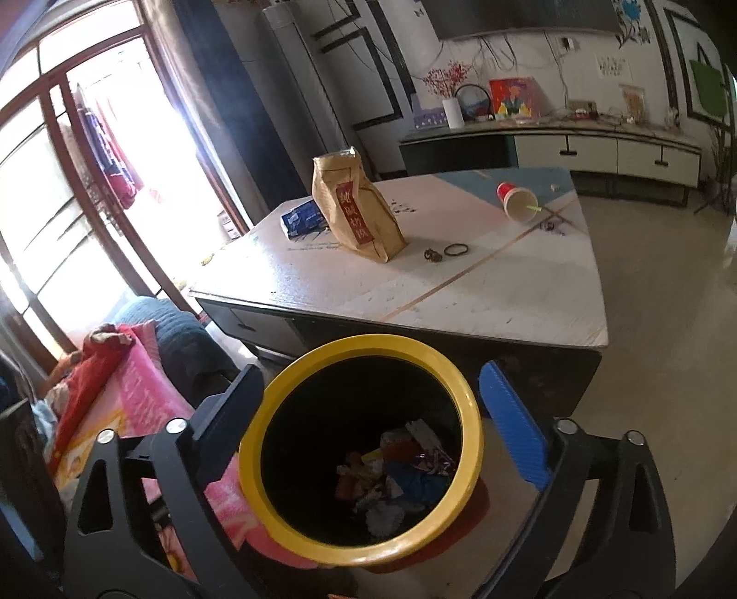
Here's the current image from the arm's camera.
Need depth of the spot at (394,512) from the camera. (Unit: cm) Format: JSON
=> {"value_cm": 31.4}
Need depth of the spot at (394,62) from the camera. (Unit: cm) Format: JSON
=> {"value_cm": 151.5}
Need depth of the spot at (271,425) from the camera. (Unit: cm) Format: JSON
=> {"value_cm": 31.7}
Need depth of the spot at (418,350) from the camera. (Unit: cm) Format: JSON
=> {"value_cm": 31.1}
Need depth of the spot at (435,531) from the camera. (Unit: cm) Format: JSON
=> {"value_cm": 15.9}
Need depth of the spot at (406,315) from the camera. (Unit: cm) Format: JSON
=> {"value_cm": 47.7}
